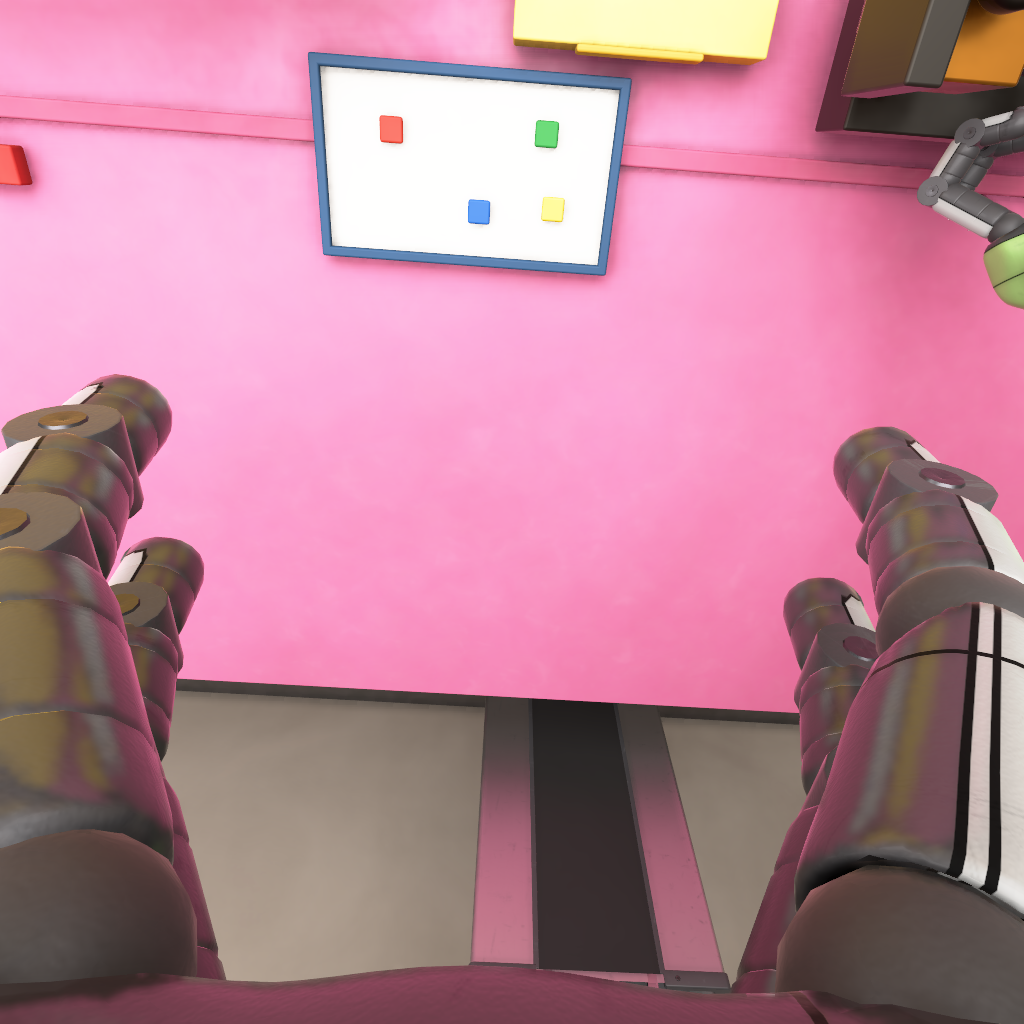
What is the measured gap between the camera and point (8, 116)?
0.491 meters

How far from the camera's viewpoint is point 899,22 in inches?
12.91

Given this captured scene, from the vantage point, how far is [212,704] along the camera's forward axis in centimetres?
181.3

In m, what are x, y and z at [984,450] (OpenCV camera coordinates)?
(0.473, -0.062, 0.632)

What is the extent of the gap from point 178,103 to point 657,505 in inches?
21.50

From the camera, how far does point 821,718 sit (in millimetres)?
110

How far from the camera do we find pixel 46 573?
0.215 ft

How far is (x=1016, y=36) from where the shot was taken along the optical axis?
0.330m

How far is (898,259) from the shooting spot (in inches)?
21.41

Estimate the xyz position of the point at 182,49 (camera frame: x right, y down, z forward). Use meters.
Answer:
(-0.248, -0.348, 0.475)

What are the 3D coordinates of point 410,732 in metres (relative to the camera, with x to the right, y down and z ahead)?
(-0.285, 0.620, 1.775)

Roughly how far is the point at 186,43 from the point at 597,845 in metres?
0.905

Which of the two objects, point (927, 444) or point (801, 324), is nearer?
point (801, 324)

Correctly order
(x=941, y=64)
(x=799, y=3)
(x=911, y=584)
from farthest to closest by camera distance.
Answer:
(x=799, y=3) → (x=941, y=64) → (x=911, y=584)

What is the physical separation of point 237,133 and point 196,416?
25.7cm

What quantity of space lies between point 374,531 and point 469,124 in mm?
394

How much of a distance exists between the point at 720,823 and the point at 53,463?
1.804 meters

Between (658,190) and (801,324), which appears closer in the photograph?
(658,190)

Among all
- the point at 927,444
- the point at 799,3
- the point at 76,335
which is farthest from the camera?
the point at 927,444

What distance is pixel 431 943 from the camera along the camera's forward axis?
1.311 metres

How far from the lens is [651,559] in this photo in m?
0.701

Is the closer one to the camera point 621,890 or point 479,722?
point 621,890

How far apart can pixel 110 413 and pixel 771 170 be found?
0.549 metres
